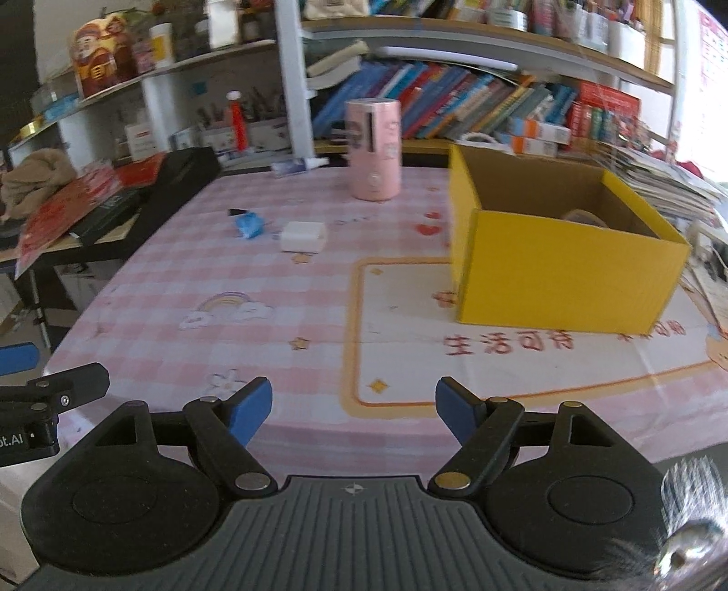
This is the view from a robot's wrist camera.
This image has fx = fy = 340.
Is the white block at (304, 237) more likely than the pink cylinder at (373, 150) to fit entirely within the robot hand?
Yes.
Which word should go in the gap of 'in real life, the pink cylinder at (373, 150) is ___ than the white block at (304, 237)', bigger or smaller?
Bigger.
